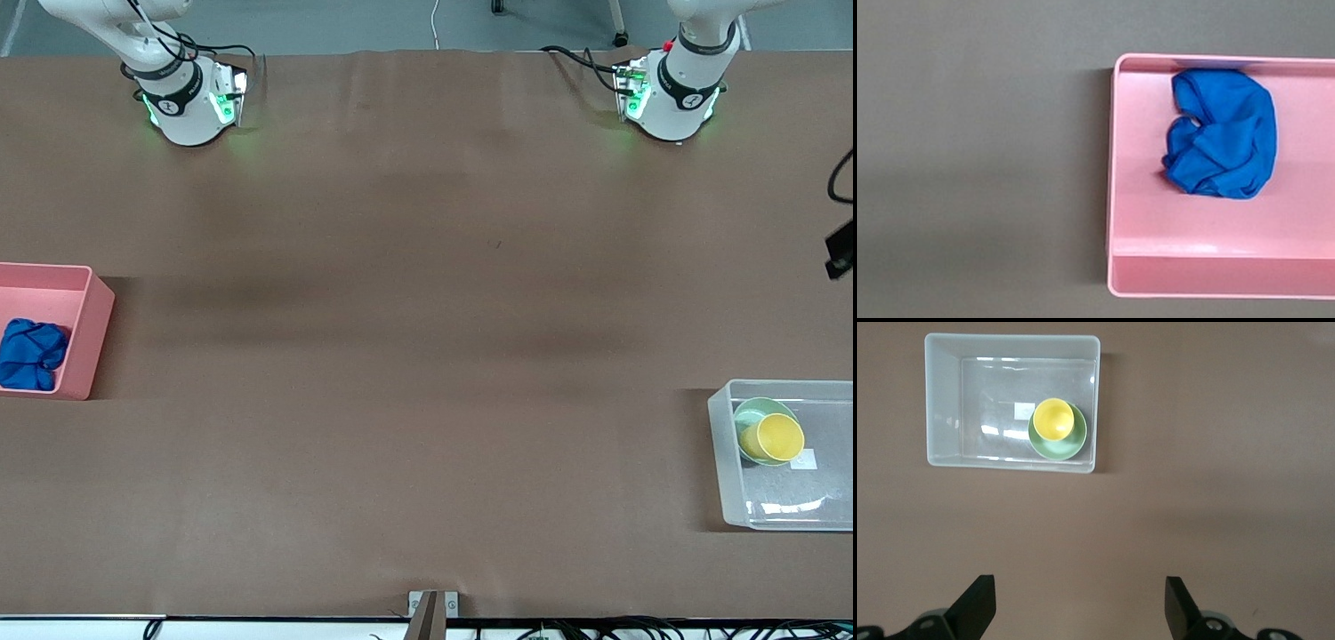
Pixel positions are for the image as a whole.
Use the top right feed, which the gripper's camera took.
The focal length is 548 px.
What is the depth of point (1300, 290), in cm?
57.5
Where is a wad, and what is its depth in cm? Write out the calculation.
Position in the image: (1223, 135)
Edge pixels: (1171, 127), (1276, 139)
Size in pixels = sqrt((1276 - 1171)**2 + (139 - 127)**2) = 106 px
Physical size ~ 11.6 cm
Distance = focal length * physical size / size in pixels = 548 * 11.6 / 106 = 60.0 cm
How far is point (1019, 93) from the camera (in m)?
0.629
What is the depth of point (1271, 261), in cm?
64.0
